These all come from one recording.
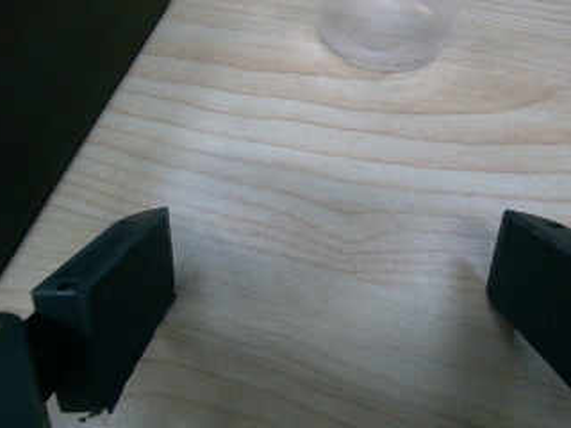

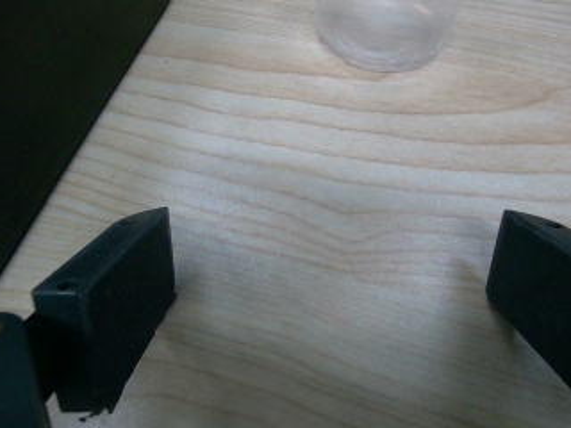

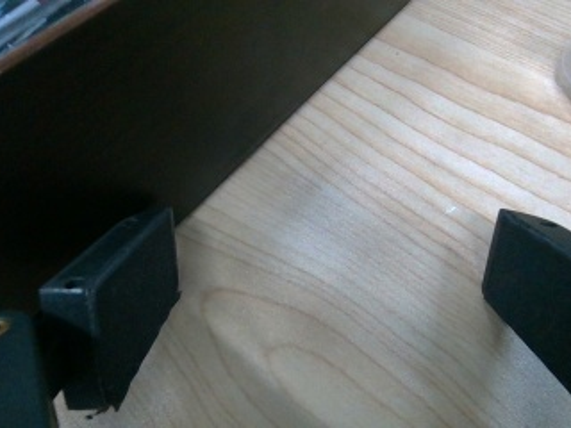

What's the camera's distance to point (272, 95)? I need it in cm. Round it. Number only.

11

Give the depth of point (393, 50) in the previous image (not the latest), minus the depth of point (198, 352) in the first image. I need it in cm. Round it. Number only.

5

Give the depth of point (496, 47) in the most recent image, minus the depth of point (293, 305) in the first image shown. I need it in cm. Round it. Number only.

4

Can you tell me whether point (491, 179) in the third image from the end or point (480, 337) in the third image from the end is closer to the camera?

point (480, 337) in the third image from the end

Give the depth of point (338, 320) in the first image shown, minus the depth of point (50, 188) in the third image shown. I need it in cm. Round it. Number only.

3

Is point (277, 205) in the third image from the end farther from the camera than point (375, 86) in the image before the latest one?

No

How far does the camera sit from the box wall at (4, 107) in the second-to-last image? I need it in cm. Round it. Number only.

9

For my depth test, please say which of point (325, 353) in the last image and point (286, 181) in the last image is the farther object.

point (286, 181) in the last image

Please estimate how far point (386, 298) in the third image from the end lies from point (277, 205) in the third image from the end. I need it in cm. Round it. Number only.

4

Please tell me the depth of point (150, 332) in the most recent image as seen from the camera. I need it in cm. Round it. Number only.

7

